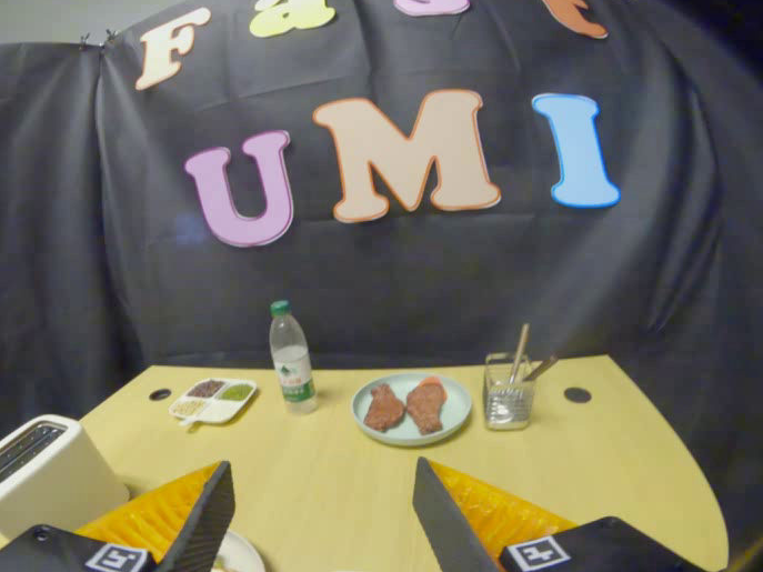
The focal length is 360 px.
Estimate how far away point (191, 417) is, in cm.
63.1
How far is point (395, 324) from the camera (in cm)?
79.2
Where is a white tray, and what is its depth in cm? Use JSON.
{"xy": [217, 411], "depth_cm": 64.5}
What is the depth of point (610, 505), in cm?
30.4
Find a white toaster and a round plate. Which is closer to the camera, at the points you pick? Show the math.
White toaster: pixel (39, 480), depth ≈ 27.7 cm
Round plate: pixel (400, 435), depth ≈ 53.4 cm
Comparison: 27.7 < 53.4
Answer: white toaster
